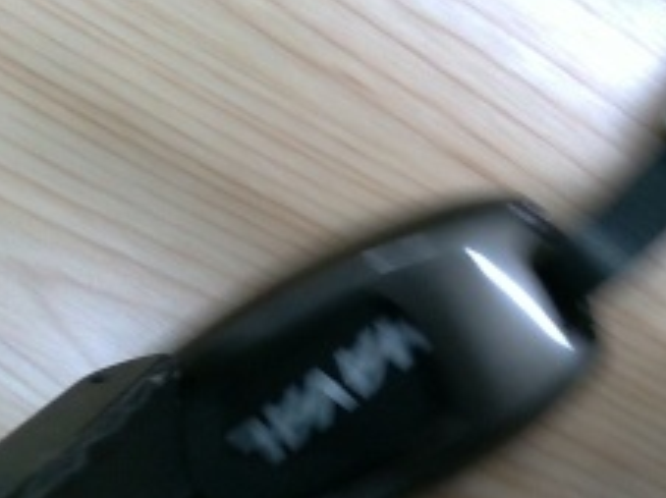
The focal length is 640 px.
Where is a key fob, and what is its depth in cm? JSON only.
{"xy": [408, 349], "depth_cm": 9.8}
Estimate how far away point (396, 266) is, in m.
0.093
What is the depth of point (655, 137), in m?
0.102
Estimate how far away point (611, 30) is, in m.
0.099
